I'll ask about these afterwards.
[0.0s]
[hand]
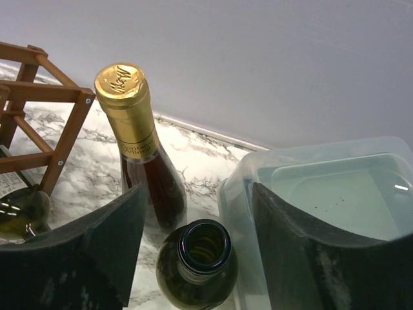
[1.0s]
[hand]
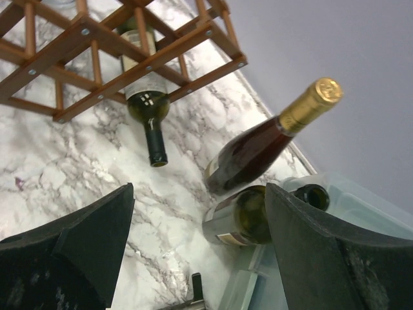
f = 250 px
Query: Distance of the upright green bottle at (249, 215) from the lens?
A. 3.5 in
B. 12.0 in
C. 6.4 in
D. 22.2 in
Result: B.
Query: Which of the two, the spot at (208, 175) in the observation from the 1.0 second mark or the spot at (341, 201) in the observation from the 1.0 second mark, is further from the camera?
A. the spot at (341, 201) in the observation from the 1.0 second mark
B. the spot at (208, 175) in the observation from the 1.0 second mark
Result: B.
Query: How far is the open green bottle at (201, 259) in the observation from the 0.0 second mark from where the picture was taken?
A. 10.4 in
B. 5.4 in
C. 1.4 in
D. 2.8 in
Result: B.
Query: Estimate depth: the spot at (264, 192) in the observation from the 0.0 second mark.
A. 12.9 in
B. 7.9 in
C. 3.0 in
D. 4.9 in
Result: D.
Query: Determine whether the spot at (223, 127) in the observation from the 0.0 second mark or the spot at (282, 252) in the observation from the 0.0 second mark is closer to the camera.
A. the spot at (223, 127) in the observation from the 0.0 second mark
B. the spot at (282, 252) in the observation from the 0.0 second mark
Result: B.
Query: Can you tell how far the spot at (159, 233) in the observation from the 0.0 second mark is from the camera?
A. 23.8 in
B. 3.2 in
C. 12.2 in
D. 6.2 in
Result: C.
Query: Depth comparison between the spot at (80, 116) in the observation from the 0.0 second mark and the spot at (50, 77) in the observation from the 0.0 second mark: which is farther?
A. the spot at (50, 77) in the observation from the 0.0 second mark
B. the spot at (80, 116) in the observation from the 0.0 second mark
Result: A.
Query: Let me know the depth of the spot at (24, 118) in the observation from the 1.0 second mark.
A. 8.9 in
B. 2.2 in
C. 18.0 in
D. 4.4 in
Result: C.
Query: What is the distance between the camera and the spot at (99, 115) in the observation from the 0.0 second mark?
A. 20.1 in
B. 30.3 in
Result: A.
